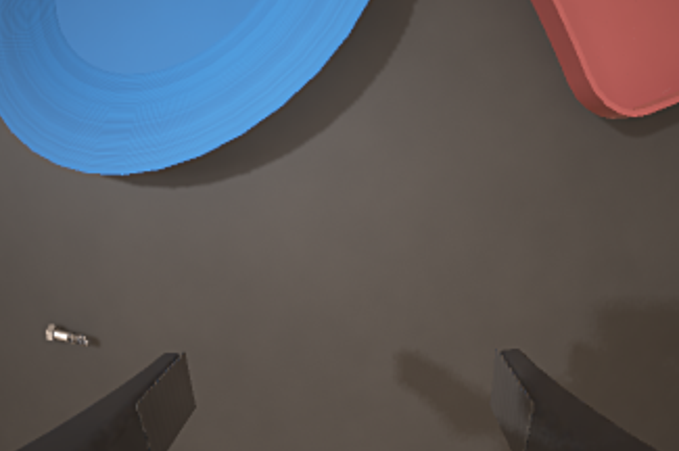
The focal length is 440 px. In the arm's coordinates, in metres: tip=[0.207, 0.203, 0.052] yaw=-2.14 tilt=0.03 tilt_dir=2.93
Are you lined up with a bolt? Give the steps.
Bolt: at (67, 337)
Going straight down, the gripper lands at: (349, 280)
Gap right in the picture ~ -0.168 m
Gap up in the picture ~ -0.028 m
Picture right, in the arm's axes = (cos(yaw), sin(yaw)) = (cos(-2.14), sin(-2.14)) = (-0.539, -0.842)
Picture up, in the arm's axes = (-sin(yaw), cos(yaw)) = (0.842, -0.539)
Move = gap right * picture right + gap up * picture up = -0.168 * (-0.539, -0.842) + (-0.028) * (0.842, -0.539) = (0.067, 0.157) m
Target = tip + move = (0.207, 0.203) + (0.067, 0.157) = (0.274, 0.360) m
Distance to move = sqrt(0.067**2 + 0.157**2) = 0.171 m
Lined up (within 0.02 m)? 0.171 >= 0.02, so no
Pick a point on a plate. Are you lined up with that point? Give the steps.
Plate: at (153, 38)
Going straight down, the gripper lands at: (349, 280)
Gap right in the picture ~ -0.093 m
Gap up in the picture ~ 0.126 m
Picture right, in the arm's axes = (cos(yaw), sin(yaw)) = (cos(-2.14), sin(-2.14)) = (-0.539, -0.842)
Picture up, in the arm's axes = (-sin(yaw), cos(yaw)) = (0.842, -0.539)
Move = gap right * picture right + gap up * picture up = -0.093 * (-0.539, -0.842) + 0.126 * (0.842, -0.539) = (0.156, 0.010) m
Target = tip + move = (0.207, 0.203) + (0.156, 0.010) = (0.363, 0.213) m
Distance to move = sqrt(0.156**2 + 0.010**2) = 0.156 m
Lined up (within 0.02 m)? 0.156 >= 0.02, so no
